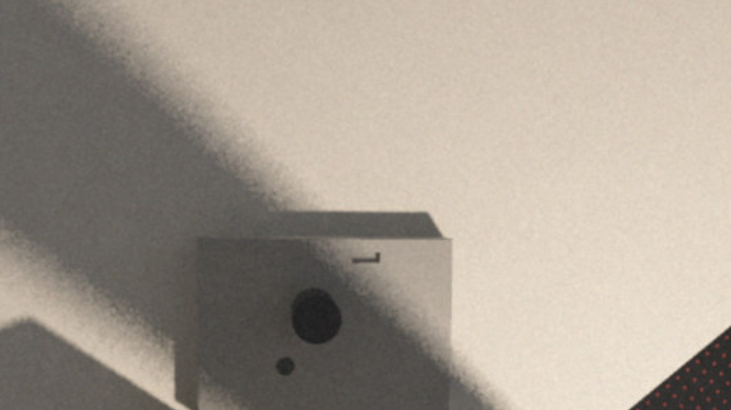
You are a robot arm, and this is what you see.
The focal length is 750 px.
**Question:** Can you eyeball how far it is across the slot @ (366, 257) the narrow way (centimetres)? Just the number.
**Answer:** 0.5

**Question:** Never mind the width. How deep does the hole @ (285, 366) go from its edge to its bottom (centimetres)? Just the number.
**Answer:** 1.2

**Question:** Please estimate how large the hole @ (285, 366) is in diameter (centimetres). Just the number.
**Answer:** 1.0

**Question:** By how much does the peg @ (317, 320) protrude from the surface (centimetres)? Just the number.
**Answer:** 3.1

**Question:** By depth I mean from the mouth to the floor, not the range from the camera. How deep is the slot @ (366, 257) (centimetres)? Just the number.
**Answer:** 0.4

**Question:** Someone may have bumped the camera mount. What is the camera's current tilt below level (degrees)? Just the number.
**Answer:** 83

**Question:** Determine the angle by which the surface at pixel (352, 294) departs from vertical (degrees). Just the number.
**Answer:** 90

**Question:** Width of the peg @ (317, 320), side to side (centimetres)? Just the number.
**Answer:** 2.3

